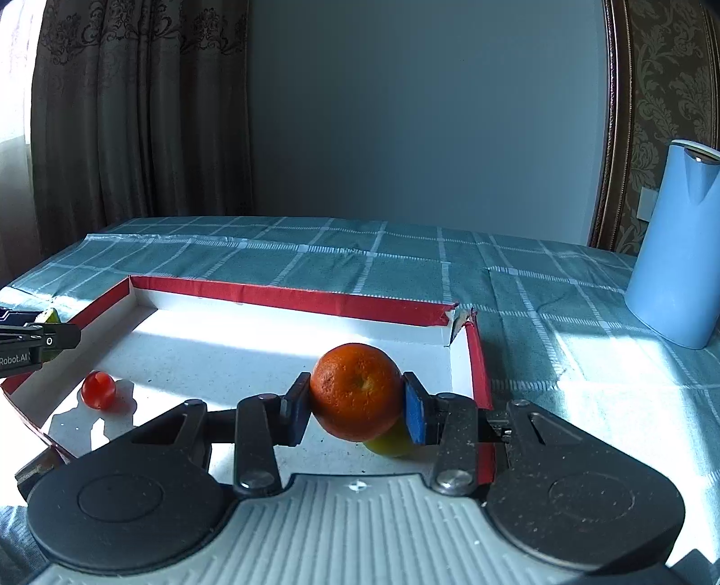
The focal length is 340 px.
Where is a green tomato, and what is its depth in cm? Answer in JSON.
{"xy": [393, 443], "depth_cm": 16.2}
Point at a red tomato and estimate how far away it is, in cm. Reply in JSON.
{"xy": [98, 386], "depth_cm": 17.3}
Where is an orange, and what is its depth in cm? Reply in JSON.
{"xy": [356, 384], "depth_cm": 12.0}
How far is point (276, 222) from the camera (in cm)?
56.4
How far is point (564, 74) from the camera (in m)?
0.658
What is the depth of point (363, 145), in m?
1.044
